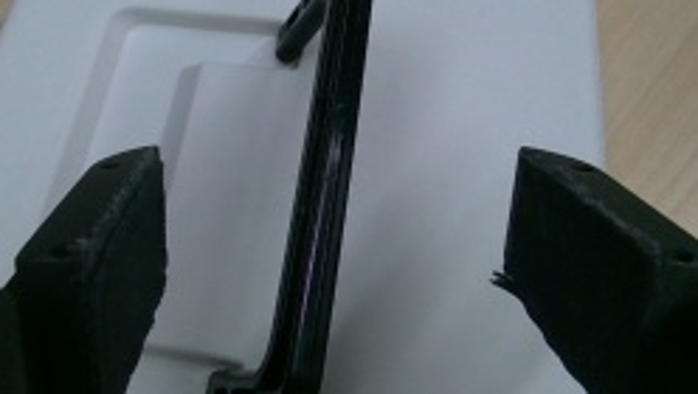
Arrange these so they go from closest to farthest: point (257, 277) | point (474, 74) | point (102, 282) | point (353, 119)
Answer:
point (102, 282) → point (353, 119) → point (257, 277) → point (474, 74)

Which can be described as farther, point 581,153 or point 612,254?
point 581,153

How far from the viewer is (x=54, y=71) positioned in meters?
0.167

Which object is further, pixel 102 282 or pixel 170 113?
pixel 170 113

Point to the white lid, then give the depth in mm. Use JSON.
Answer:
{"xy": [477, 94], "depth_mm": 171}

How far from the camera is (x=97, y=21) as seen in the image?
173mm

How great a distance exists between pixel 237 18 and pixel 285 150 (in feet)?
0.147

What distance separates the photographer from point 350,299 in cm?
15.2

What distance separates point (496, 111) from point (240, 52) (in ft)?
0.243

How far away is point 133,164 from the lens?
0.090 meters

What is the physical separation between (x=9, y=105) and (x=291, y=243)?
10.6 cm

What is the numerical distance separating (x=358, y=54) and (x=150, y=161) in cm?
5.0

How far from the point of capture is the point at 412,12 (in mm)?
179

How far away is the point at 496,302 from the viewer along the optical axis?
154mm

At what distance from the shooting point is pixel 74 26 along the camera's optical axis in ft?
0.564

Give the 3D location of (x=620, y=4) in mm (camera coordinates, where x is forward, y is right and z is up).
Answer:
(216, 93, 67)

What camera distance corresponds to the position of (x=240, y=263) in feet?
0.500

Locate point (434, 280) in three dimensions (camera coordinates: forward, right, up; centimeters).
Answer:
(15.5, 2.0, -2.0)
